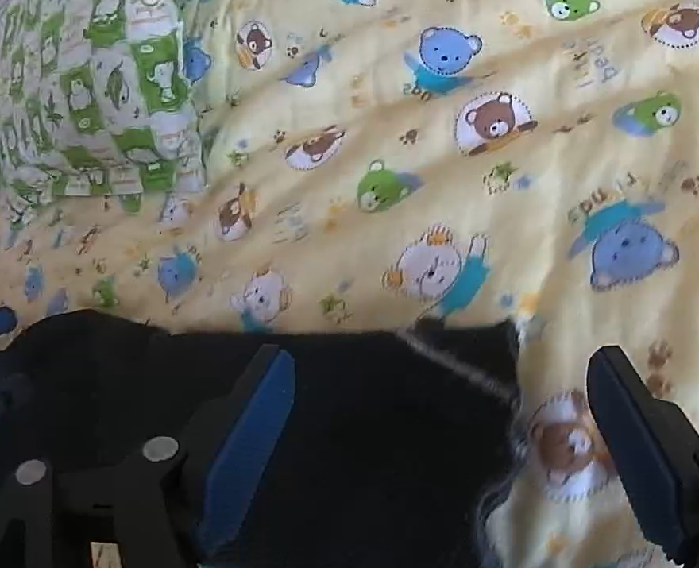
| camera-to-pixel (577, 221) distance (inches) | 5.8 |
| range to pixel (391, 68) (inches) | 8.3 |
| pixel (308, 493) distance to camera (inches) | 5.7 |
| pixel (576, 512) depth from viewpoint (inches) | 4.6 |
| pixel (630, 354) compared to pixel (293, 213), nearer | pixel (630, 354) |
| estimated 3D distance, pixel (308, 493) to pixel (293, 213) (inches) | 4.8 |
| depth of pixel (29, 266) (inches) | 14.9 |
